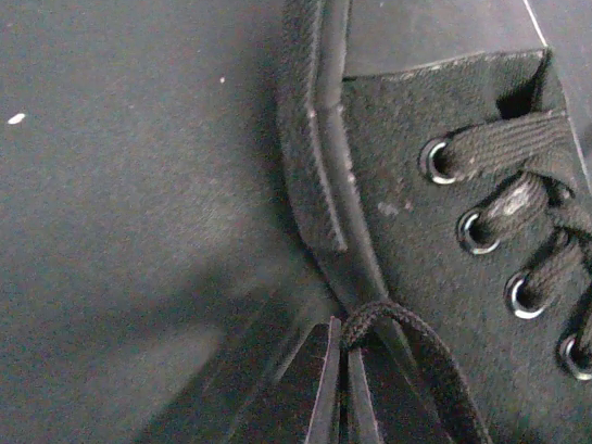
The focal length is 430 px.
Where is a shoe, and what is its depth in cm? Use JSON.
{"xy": [443, 207], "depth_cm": 8.4}
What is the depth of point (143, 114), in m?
0.103
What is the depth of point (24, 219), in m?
0.089
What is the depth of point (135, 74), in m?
0.104
